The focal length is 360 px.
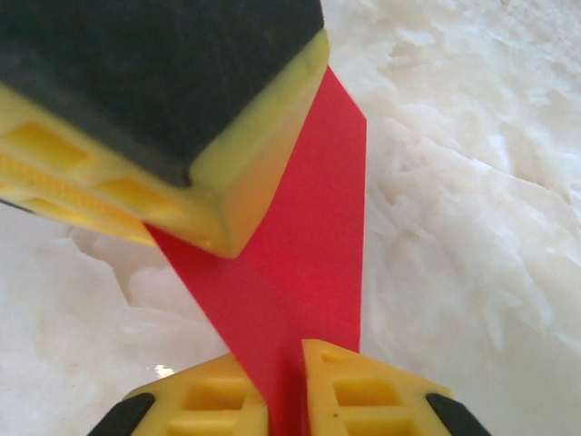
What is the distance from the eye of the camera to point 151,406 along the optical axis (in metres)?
0.060

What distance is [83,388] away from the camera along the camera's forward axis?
104 millimetres

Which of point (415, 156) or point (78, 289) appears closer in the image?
point (78, 289)

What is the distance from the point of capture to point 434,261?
14.9cm

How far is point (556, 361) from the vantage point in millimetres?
140

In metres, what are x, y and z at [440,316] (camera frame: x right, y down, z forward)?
(0.058, 0.037, 0.139)

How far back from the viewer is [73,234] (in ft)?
0.406

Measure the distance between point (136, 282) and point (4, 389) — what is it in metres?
0.045

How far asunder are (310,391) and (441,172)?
5.49 inches

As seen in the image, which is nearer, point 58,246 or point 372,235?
point 58,246

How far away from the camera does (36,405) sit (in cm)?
10.0

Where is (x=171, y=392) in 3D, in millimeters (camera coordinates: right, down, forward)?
(-22, 31, 64)

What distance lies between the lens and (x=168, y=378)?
70 mm

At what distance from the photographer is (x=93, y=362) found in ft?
0.354

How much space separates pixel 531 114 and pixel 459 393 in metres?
0.170

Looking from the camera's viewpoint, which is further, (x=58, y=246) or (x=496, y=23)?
(x=496, y=23)

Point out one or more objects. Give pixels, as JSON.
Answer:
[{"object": "folded red paper", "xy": [300, 245]}]

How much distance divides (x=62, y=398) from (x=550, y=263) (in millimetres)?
197
